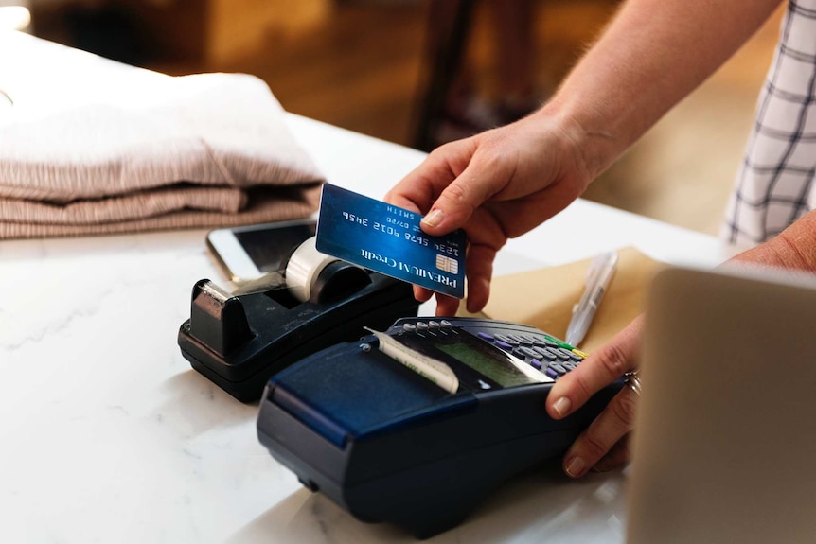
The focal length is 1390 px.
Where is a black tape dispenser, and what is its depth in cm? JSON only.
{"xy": [286, 319], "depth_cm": 74.9}
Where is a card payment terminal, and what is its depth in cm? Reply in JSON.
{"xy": [422, 417], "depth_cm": 62.9}
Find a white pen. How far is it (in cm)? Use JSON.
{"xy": [591, 296], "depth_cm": 83.4}
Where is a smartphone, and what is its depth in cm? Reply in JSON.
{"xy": [257, 247], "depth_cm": 87.5}
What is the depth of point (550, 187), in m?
0.91
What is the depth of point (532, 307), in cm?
83.7
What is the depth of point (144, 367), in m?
0.76
